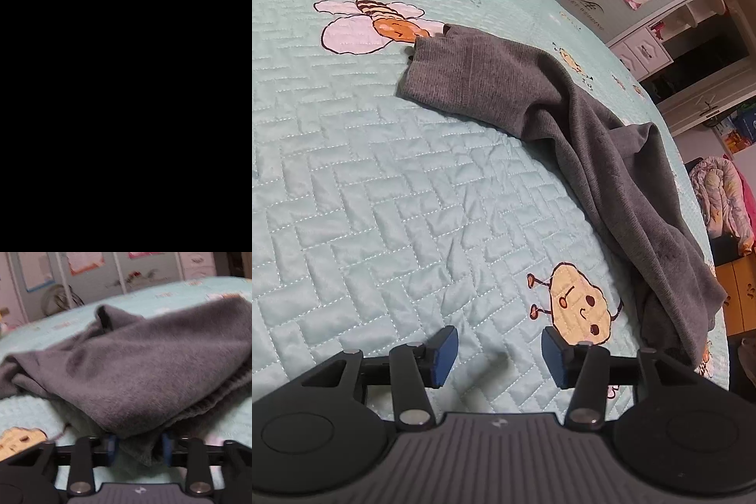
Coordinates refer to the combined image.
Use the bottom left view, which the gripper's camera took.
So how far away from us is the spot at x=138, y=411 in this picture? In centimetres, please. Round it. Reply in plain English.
It's roughly 12 centimetres from the lens.
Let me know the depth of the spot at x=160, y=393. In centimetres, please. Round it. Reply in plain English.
Somewhere near 13 centimetres.
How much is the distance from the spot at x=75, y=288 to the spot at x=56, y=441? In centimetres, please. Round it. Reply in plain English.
Approximately 243 centimetres.
